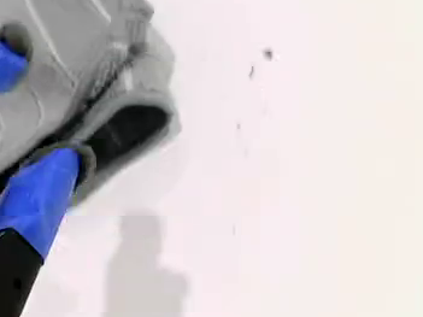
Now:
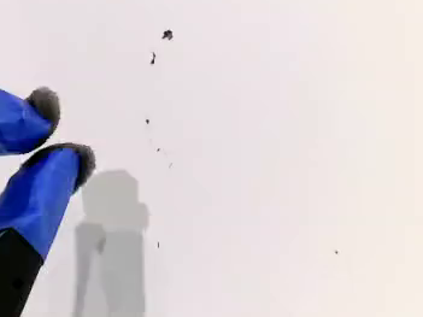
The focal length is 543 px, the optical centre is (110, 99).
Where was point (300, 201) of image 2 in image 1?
[362, 229]
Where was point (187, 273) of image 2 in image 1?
[261, 258]
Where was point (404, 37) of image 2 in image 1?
out of view
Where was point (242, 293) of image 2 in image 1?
[303, 283]
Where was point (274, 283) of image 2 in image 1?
[329, 282]
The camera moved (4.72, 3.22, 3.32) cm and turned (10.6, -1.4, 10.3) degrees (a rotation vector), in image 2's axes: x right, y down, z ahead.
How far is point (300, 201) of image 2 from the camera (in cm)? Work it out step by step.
Same point in image 1: (362, 229)
Lens distortion: small
With the camera's turn undone = (362, 229) rotated by (-10.6, 1.4, -10.3) degrees = (423, 290)
Disparity in x = 423 - 300 = 123 px
Pixels from centre = 423 - 110 = 313 px
Depth = (focal length * move right - pixels from centre * move ahead) / disparity = (543 * 4.72 - 313 * 3.32) / 123 = (2562.96 - 1039.16) / 123 = 1523.8 / 123 = 12.4 cm
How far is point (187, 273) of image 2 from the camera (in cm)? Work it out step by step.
Same point in image 1: (261, 258)
Lens distortion: small
With the camera's turn undone = (261, 258) rotated by (-10.6, 1.4, -10.3) degrees = (324, 342)
Disparity in x = 324 - 187 = 137 px
Pixels from centre = 324 - 110 = 214 px
Depth = (focal length * move right - pixels from centre * move ahead) / disparity = (543 * 4.72 - 214 * 3.32) / 137 = (2562.96 - 710.48) / 137 = 1852.48 / 137 = 13.5 cm
